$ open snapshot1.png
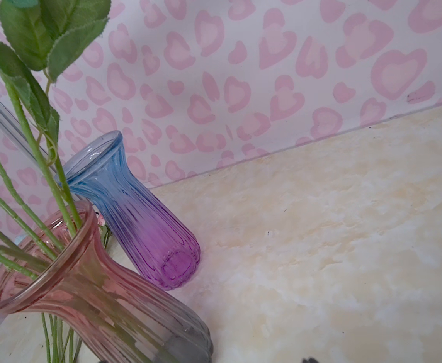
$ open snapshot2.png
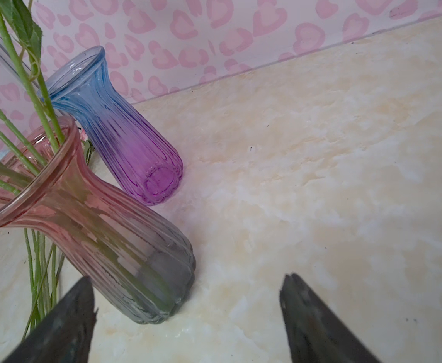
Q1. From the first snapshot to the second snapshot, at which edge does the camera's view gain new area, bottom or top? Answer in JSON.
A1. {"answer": "bottom"}

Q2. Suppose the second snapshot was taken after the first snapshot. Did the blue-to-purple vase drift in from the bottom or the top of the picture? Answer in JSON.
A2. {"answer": "the bottom"}

